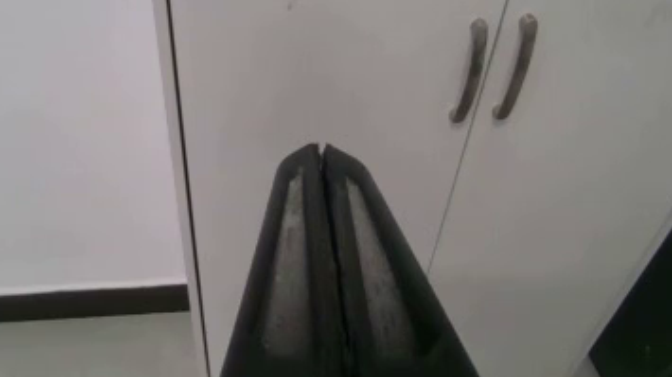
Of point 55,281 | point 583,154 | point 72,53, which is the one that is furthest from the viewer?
point 55,281

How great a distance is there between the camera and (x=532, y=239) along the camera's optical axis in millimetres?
664

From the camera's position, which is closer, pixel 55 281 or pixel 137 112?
pixel 137 112

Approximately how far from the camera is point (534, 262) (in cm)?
69.2

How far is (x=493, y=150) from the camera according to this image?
1.850 feet

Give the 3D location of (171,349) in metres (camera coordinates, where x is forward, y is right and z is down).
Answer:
(1.024, -0.278, 0.272)

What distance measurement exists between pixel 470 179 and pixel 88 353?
0.735 metres

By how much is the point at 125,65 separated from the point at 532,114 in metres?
0.475

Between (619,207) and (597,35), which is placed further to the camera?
(619,207)

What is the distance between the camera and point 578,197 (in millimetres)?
629

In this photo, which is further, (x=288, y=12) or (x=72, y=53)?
(x=72, y=53)

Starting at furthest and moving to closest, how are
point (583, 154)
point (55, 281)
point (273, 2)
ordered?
point (55, 281)
point (583, 154)
point (273, 2)

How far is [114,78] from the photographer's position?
2.468ft

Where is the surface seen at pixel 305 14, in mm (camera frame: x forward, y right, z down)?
(432, -22, -120)

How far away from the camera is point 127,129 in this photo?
807mm

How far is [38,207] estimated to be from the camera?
870 mm

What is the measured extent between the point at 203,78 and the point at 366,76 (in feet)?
0.405

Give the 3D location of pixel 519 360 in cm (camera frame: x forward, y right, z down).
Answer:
(84.8, 24.0, 22.8)

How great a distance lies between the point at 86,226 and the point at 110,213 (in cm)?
4.8

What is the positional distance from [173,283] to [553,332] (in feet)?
1.931

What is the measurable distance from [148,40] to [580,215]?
51.3 cm

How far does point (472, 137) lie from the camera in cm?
54.8

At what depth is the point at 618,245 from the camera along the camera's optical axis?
2.287ft
